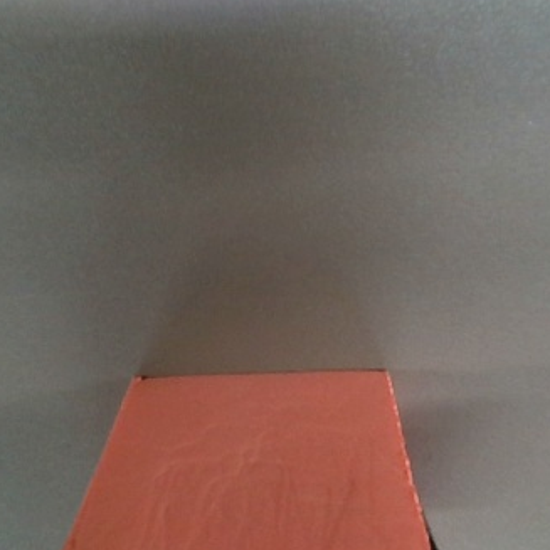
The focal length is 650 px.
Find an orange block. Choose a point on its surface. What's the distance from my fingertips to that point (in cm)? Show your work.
Where the fingertips would meet: at (264, 520), depth ≈ 16.4 cm
Orange block: at (248, 545), depth ≈ 11.0 cm
Ahead = object depth − fingertip depth = 11.0 − 16.4 = -5.4 cm
Right of the fingertips ≈ 0.1 cm
Down from the fingertips ≈ -1.5 cm
Straight-line distance = √(ahead² + right² + down²) = √((-5.4)² + 0.1² + (-1.5)²) = 5.6 cm
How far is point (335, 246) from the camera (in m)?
0.15
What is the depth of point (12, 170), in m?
0.14
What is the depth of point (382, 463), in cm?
12.9
